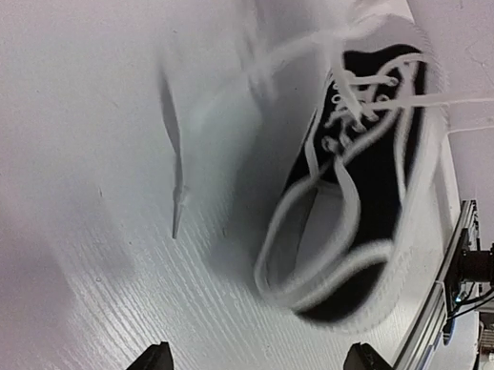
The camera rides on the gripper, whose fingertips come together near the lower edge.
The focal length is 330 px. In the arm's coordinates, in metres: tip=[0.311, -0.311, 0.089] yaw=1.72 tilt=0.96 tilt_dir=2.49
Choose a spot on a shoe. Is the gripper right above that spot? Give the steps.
Shoe: pixel (334, 259)
Where the gripper would land: (147, 314)
Gap right in the image ≈ 0.071 m
Gap up in the image ≈ 0.030 m
Image right, in the arm's axes = (cos(yaw), sin(yaw)) = (cos(1.72), sin(1.72)) = (-0.149, 0.989)
Image up, in the arm's axes = (-sin(yaw), cos(yaw)) = (-0.989, -0.149)
Move = gap right · image right + gap up · image up = 0.071 · (-0.149, 0.989) + 0.030 · (-0.989, -0.149) = (-0.040, 0.066) m
New position = tip + move = (0.311, -0.311) + (-0.040, 0.066) = (0.271, -0.245) m
Length of the move = √((-0.040)² + 0.066²) = 0.077 m
Lined up (within 0.02 m)? 0.077 ≥ 0.02, so no
